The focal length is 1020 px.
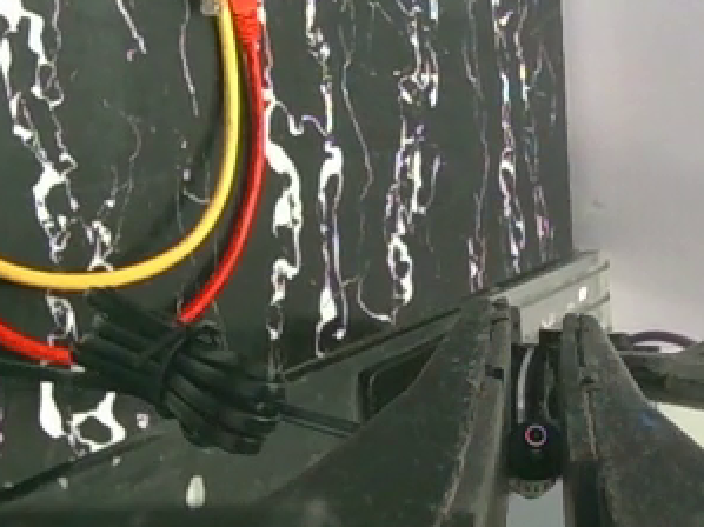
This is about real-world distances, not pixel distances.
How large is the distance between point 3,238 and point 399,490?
334 millimetres

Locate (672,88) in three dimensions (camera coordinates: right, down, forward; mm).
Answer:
(270, -148, 824)

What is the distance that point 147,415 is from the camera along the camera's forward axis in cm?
45.3

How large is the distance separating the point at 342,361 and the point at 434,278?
0.353 ft

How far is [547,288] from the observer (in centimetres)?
79.7

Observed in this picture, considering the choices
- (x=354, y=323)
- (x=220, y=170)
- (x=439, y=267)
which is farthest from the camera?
(x=439, y=267)

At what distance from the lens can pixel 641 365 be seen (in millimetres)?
159

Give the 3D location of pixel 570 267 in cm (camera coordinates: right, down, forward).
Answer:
(18.3, 0.3, 83.3)

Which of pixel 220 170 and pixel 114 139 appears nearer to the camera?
pixel 114 139

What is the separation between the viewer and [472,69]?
2.255ft

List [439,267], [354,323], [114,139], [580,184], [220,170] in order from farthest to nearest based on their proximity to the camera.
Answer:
1. [580,184]
2. [439,267]
3. [354,323]
4. [220,170]
5. [114,139]

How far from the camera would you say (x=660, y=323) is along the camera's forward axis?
2.840ft

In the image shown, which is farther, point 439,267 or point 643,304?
point 643,304

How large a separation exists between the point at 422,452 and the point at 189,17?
399 millimetres

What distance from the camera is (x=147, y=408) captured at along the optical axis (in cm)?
45.3

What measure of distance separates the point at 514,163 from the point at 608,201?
16.7cm

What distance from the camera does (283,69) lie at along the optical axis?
20.40 inches

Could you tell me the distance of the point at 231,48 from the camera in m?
0.478

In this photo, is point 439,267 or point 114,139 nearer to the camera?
point 114,139

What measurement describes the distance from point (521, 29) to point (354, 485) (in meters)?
0.704

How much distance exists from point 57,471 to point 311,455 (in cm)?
16.2

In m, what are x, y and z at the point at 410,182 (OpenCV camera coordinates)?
(0.038, -0.050, 0.624)

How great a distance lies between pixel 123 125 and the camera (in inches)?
17.12
